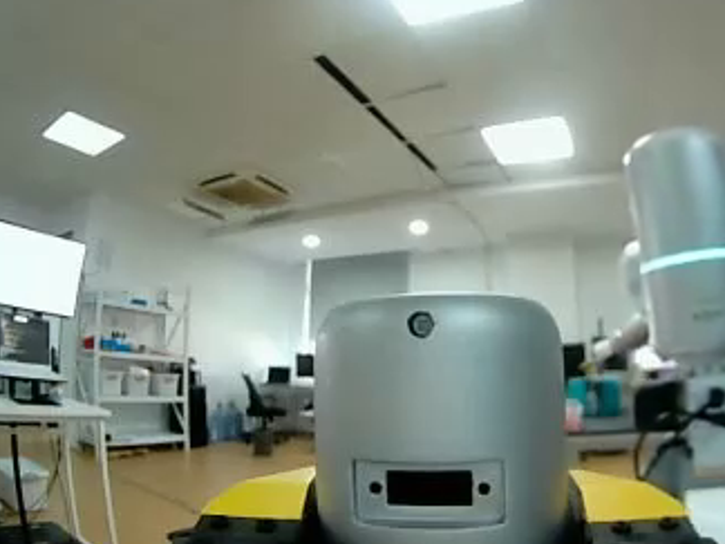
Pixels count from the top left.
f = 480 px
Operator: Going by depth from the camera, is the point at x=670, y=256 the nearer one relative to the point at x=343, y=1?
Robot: Yes
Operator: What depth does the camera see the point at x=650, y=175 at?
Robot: Around 0.33 metres
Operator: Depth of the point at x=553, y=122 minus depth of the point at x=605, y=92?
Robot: Around 0.41 metres
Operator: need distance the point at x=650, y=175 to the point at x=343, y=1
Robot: Around 2.18 metres
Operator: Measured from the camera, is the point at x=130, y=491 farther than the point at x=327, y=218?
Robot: No
